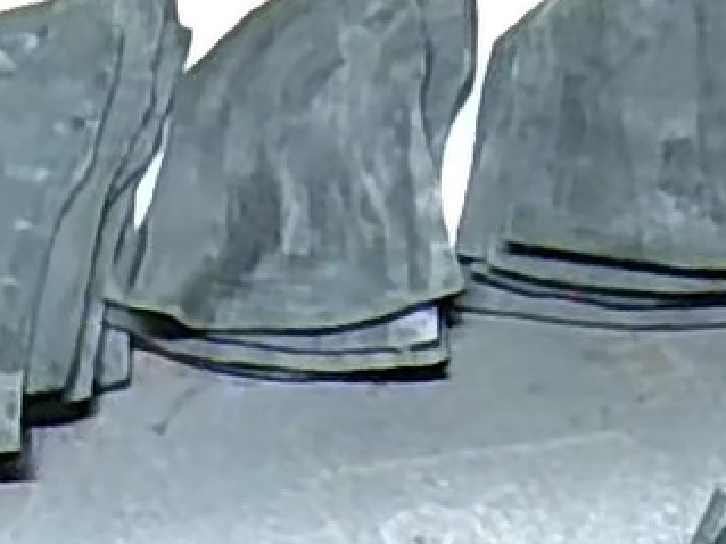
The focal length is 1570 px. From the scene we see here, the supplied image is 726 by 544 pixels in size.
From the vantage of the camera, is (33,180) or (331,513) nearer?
(331,513)

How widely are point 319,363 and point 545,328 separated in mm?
66

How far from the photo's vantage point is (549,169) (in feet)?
1.555

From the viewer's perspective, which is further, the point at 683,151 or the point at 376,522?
the point at 683,151

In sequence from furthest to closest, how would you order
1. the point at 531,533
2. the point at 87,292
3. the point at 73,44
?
the point at 73,44, the point at 87,292, the point at 531,533

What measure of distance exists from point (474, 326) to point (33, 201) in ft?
0.455

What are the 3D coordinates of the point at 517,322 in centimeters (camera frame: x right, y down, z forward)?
(4.5, 1.5, 45.9)

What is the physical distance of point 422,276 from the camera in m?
0.459

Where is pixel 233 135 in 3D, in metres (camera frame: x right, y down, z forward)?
(-0.041, -0.043, 0.494)

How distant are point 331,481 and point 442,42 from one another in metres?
0.162

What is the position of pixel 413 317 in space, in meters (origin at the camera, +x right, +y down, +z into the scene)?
(0.014, 0.013, 0.452)

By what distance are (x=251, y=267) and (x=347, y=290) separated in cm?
2.9

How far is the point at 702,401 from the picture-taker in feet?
1.445

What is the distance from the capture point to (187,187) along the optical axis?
1.576 feet

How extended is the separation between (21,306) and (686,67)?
220mm

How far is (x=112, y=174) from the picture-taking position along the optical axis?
488 millimetres

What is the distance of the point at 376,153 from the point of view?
487 mm

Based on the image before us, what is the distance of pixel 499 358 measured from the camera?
45.2cm

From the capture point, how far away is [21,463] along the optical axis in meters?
0.436

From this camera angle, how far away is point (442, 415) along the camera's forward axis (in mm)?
442

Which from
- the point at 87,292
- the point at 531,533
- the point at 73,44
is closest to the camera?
the point at 531,533

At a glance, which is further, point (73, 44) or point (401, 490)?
point (73, 44)
